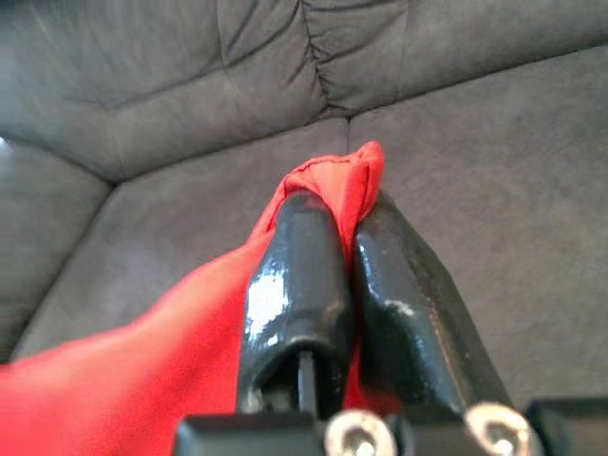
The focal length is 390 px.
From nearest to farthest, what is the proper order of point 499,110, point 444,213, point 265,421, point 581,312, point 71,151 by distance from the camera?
1. point 265,421
2. point 581,312
3. point 444,213
4. point 499,110
5. point 71,151

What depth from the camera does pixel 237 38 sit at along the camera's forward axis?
0.549 meters

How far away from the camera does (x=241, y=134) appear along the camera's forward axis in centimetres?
60.9

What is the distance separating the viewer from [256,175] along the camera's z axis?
1.760 feet

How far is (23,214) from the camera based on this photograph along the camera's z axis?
1.961 feet

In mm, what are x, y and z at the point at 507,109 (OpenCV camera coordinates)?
(229, -127, 429)

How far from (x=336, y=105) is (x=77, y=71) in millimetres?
412

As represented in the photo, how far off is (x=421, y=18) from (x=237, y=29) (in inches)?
9.90

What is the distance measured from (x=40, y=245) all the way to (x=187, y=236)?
10.82 inches

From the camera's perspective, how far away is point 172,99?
1.965 feet

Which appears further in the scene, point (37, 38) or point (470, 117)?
point (37, 38)

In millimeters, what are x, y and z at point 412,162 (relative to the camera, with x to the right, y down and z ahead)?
(122, -67, 430)

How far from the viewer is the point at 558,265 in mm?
290

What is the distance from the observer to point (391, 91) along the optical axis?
539 millimetres

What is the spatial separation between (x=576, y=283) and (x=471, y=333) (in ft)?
0.904

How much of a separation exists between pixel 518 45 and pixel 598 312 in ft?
1.168

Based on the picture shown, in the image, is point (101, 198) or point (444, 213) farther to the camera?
point (101, 198)

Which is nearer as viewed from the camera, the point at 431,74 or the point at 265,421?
the point at 265,421

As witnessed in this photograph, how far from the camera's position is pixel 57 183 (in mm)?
656

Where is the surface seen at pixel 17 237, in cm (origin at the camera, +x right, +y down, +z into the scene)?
(-43.2, 2.3, 57.2)

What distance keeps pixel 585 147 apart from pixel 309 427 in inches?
16.22

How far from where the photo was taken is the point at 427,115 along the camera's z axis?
1.586ft

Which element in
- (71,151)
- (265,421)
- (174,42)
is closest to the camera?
(265,421)
